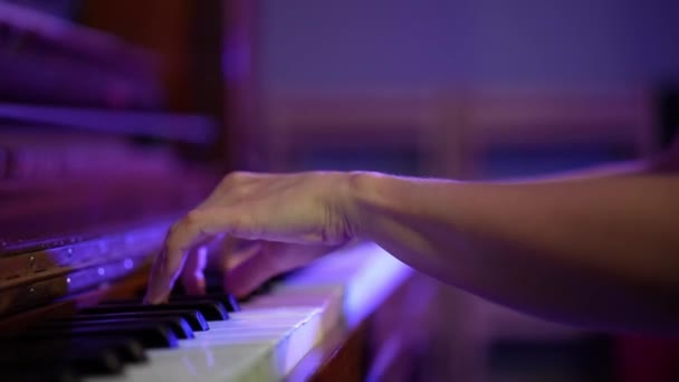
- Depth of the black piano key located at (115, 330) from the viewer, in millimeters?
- 769 millimeters.
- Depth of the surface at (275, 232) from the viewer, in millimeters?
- 894 millimeters.
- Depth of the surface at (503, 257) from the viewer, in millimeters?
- 827 millimeters.
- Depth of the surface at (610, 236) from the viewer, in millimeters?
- 796 millimeters.
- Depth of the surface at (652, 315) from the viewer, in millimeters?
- 808 millimeters.
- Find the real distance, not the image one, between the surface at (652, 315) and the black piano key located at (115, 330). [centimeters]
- 32.0 centimeters.
